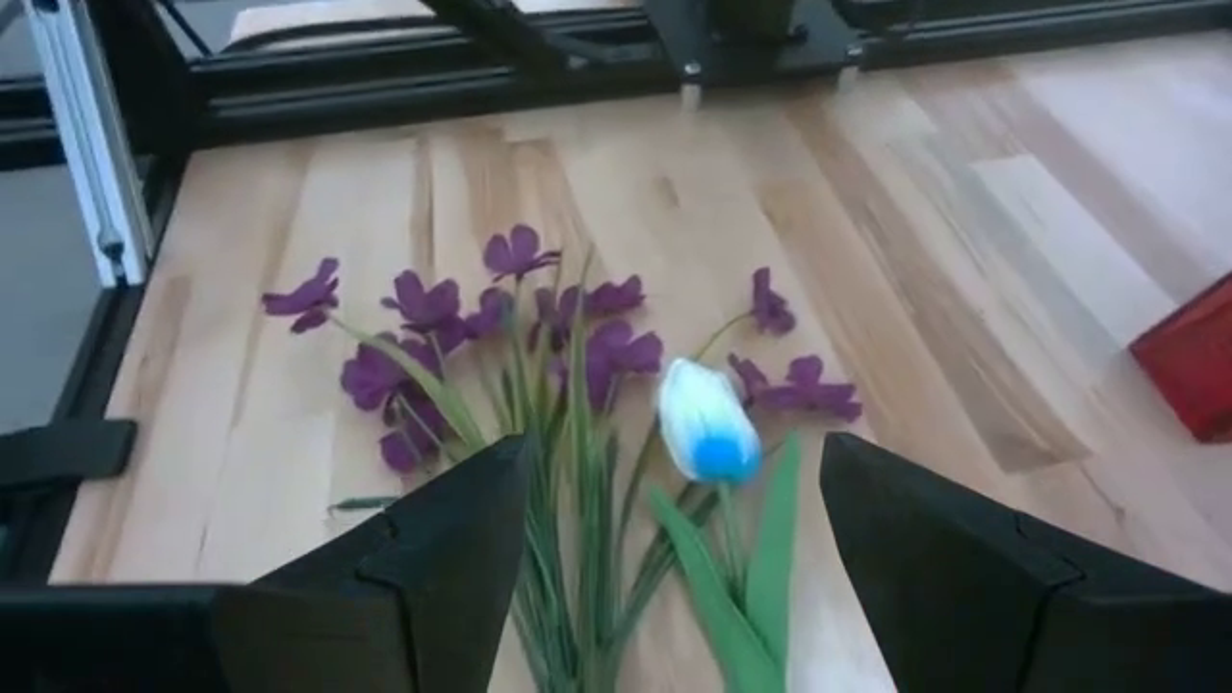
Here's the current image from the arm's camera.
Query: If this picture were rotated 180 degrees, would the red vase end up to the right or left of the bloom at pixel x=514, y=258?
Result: Left
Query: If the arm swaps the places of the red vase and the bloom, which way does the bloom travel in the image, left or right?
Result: Right
